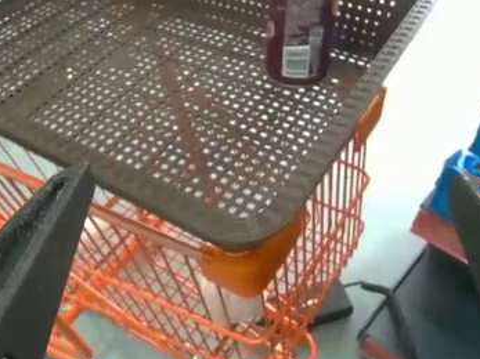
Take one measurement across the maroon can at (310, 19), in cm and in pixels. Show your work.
Actual span ≈ 5.7 cm
Opposite edges: (270, 16), (333, 21)
Apparent span = sqrt((333 - 270)^2 + (21 - 16)^2) = 63 px
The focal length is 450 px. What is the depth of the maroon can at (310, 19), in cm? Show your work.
Distance = focal length * actual span / apparent span = 450 * 5.7 / 63 = 40.7 cm
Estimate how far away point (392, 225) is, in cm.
128.8
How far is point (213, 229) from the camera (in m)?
0.268
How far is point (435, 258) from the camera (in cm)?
118.0
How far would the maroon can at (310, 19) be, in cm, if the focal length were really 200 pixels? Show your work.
Distance = focal length * actual span / apparent span = 200 * 5.7 / 63 = 18.1 cm
